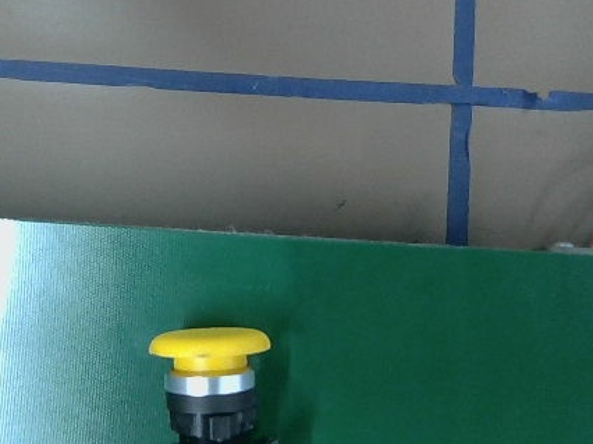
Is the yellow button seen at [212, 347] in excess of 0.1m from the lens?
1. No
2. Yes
2
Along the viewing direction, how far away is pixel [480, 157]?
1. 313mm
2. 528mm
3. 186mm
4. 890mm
1
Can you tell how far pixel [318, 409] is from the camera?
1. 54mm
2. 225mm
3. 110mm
2
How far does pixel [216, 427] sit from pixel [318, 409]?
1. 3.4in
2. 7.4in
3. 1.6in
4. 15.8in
3
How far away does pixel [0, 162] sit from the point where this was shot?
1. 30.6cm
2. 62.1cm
1
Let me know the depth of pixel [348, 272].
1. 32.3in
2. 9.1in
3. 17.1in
2
